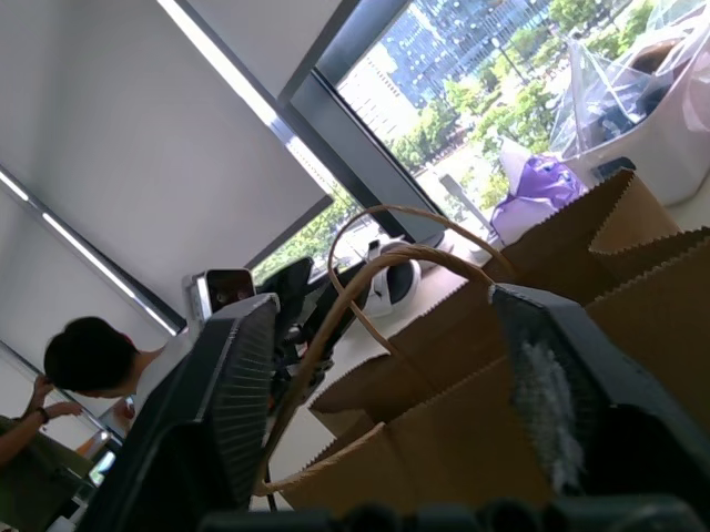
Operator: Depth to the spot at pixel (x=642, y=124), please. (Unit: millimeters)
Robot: 400 millimeters
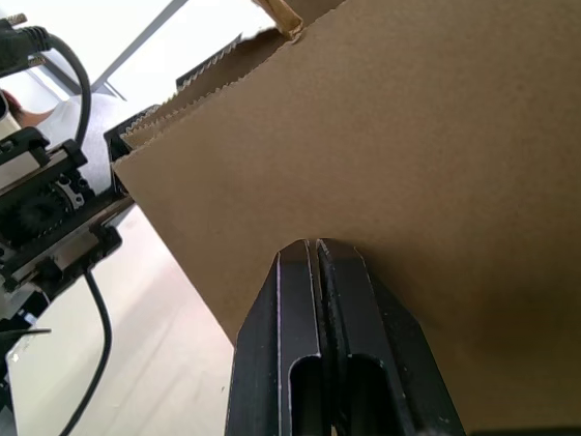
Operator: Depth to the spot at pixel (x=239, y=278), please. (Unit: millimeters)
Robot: 113 millimeters
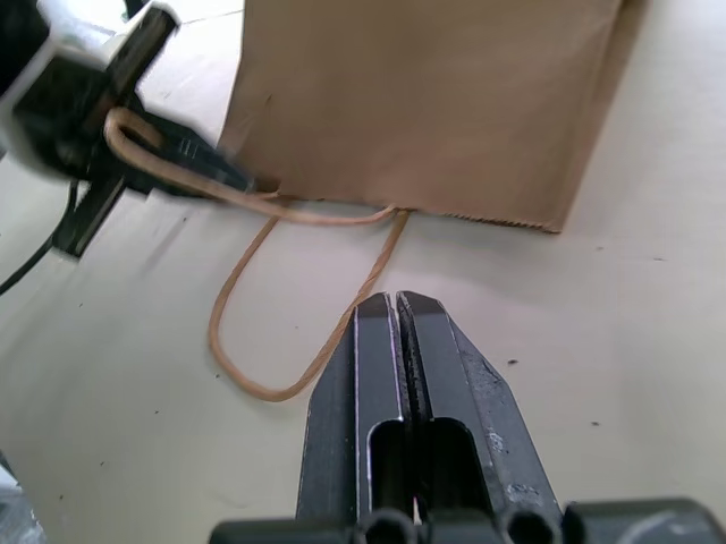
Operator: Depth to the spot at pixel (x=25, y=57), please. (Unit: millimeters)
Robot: 174 millimeters
